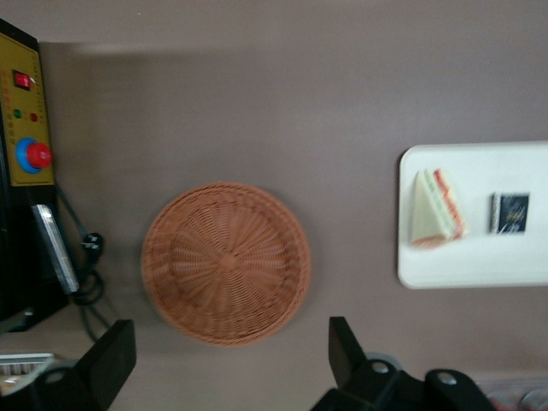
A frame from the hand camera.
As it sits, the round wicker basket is 5.7 centimetres tall.
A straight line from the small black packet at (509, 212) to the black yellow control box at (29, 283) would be 83.2 centimetres long.
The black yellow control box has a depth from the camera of 52.6 centimetres.
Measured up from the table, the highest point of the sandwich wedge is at 3.6 centimetres.
